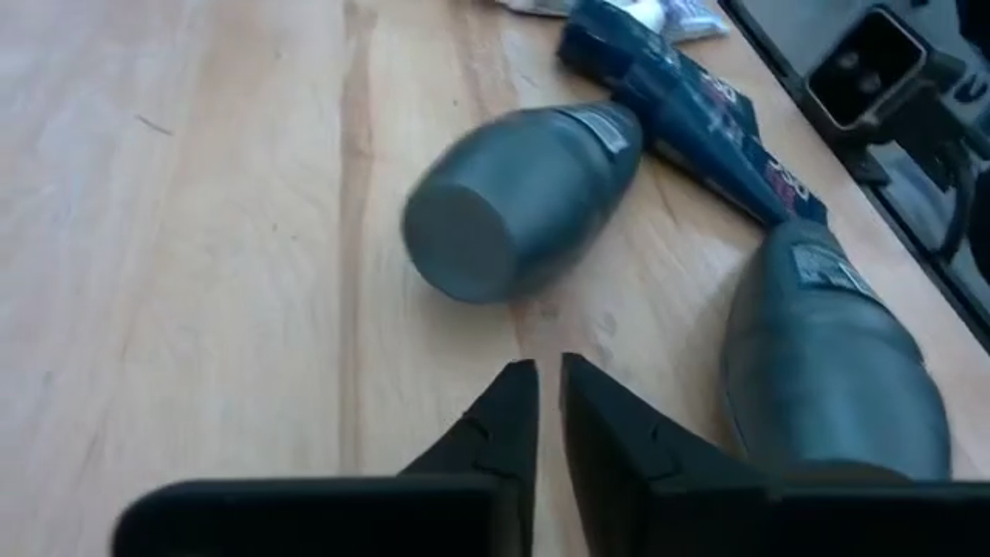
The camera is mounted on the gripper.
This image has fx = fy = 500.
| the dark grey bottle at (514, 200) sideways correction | left by 0.7 centimetres |
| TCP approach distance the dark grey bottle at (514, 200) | 1.9 centimetres |
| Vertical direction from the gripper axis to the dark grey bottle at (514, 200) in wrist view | up |
